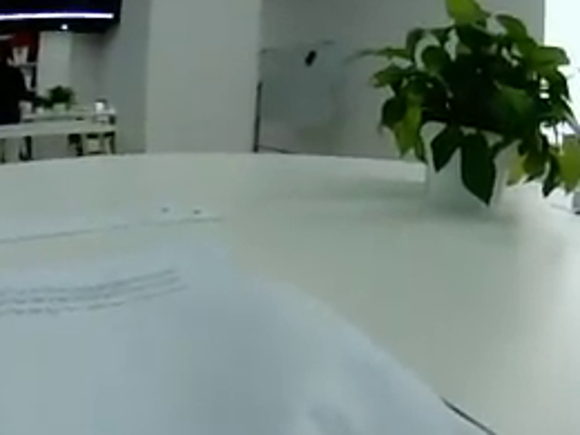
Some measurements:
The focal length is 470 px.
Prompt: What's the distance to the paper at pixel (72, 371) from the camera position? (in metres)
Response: 0.16

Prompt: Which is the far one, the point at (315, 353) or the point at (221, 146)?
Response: point at (221, 146)

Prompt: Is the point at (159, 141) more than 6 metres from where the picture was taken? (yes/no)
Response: No.

